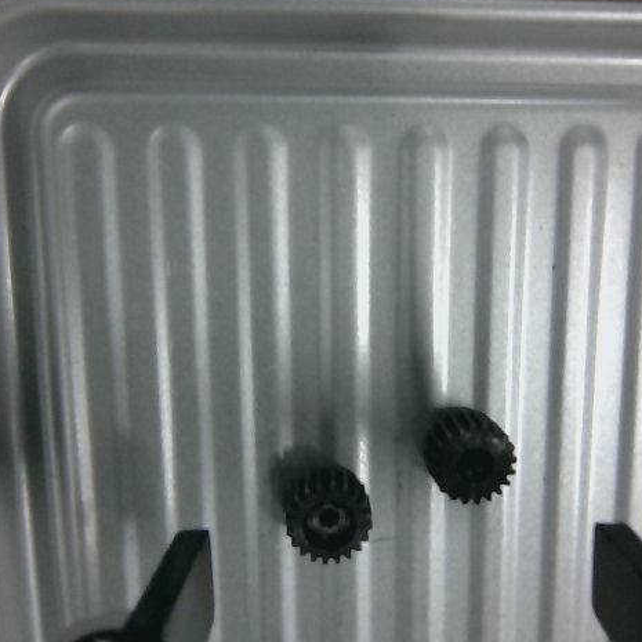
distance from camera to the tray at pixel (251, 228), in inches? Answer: Looks like 6.1 in.
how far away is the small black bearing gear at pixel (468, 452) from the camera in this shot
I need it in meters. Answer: Somewhere near 0.158 m.
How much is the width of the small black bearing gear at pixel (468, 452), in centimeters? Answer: Something like 2.3 cm.
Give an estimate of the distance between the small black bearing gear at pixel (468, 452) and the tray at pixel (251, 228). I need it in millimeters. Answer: Roughly 76 mm in a straight line.
